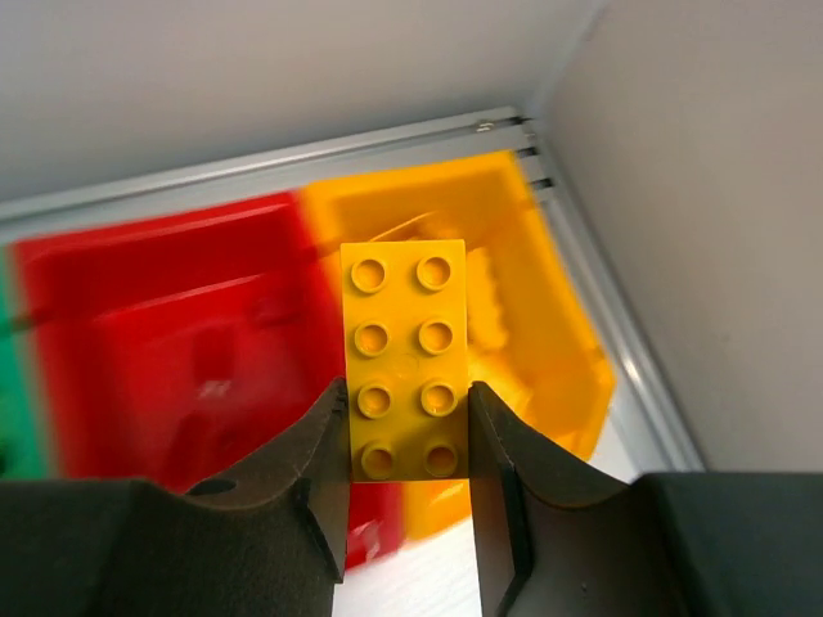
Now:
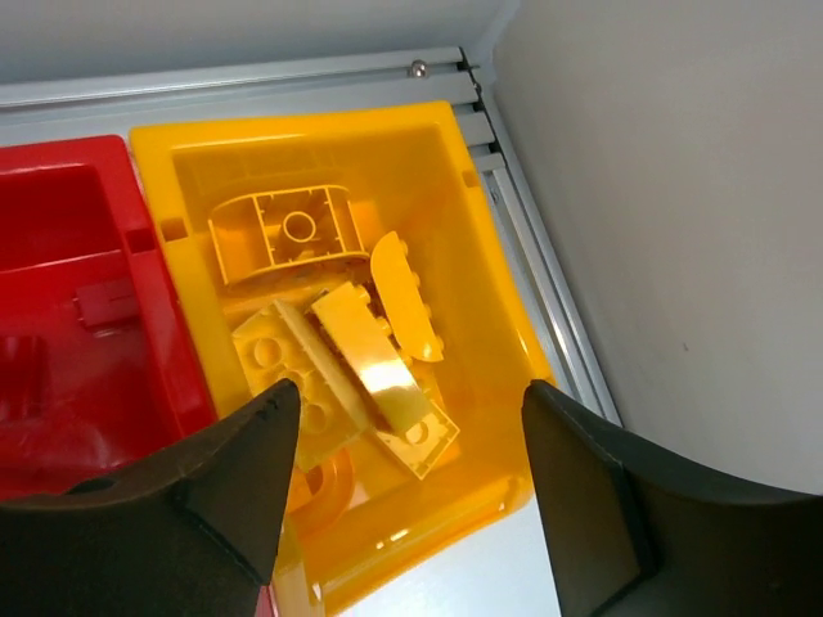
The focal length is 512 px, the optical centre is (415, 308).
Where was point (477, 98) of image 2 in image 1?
[531, 145]
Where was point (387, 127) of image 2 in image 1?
[466, 174]
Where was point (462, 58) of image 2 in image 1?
[516, 114]
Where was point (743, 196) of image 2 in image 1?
[751, 207]
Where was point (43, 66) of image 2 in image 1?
[223, 148]
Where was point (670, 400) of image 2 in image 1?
[712, 384]
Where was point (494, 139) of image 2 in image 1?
[547, 176]
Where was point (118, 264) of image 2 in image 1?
[281, 279]
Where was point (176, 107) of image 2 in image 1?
[309, 169]
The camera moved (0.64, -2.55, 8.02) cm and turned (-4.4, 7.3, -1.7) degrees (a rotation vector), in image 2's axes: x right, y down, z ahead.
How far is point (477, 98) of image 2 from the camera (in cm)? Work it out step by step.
In image 1: (531, 145)
Lens distortion: small
Without the rotation = (531, 145) rotated by (4.4, -7.3, 1.7) degrees = (472, 107)
Shift in y = 107 - 98 = 9 px, too small to triangulate
Depth ≈ 35.0 cm
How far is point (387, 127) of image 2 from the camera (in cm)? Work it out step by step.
In image 1: (466, 174)
Lens distortion: small
Without the rotation = (466, 174) rotated by (4.4, -7.3, 1.7) degrees = (406, 132)
Shift in x = 406 - 387 = 19 px
Pixels from centre = 406 - 415 = -9 px
Depth = (focal length * move right - pixels from centre * move ahead) / shift = (512 * 0.64 - (-9) * 8.02) / 19 = (327.68 - (-72.18)) / 19 = 399.86 / 19 = 21.0 cm
